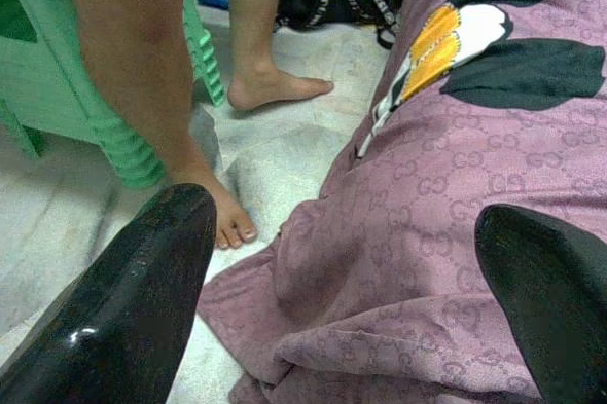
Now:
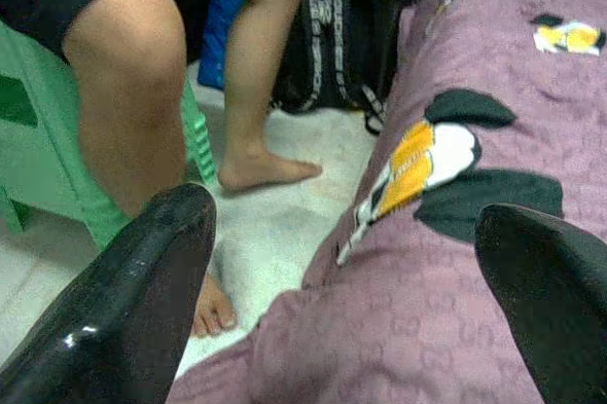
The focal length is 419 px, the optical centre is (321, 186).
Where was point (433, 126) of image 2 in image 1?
[458, 9]
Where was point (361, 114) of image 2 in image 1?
[372, 28]
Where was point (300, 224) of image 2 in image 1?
[314, 141]
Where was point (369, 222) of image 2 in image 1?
[392, 108]
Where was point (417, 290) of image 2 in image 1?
[447, 154]
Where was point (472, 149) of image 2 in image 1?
[503, 23]
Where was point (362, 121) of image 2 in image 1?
[374, 35]
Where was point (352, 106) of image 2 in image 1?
[362, 19]
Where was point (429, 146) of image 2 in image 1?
[454, 27]
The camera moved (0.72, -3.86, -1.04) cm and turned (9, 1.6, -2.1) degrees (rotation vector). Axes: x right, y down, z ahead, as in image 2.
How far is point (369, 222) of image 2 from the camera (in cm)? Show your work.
Same point in image 1: (392, 108)
Lens distortion: small
Without the rotation = (392, 108) rotated by (-9, -1.6, 2.1) degrees = (381, 177)
Shift in y = 177 - 222 = -45 px
Pixels from centre = 177 - 186 = -9 px
Depth = (focal length * move down - pixels from centre * move ahead) / shift = (419 * (-3.86) - (-9) * (-1.04)) / (-45) = (-1617.34 - 9.36) / (-45) = -1626.7 / (-45) = 36.1 cm
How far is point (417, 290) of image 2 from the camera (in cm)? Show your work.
Same point in image 1: (447, 154)
Lens distortion: small
Without the rotation = (447, 154) rotated by (-9, -1.6, 2.1) degrees = (434, 224)
Shift in y = 224 - 290 = -66 px
Pixels from centre = 224 - 186 = 38 px
Depth = (focal length * move down - pixels from centre * move ahead) / shift = (419 * (-3.86) - 38 * (-1.04)) / (-66) = (-1617.34 - (-39.52)) / (-66) = -1577.82 / (-66) = 23.9 cm
